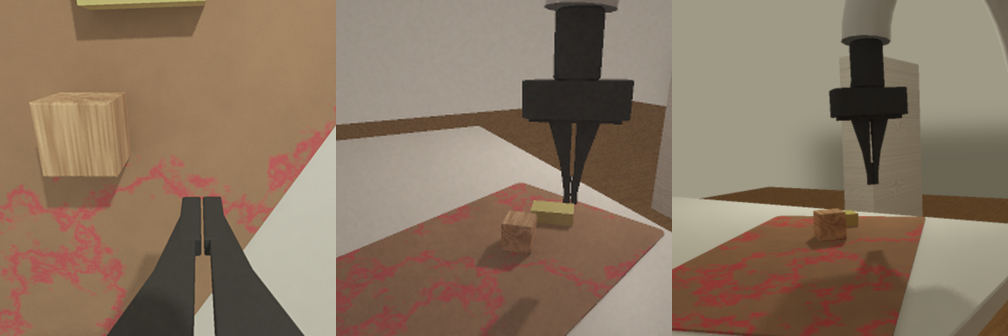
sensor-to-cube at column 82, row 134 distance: 177 millimeters
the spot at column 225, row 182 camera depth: 226 millimeters
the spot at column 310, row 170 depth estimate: 220 millimeters
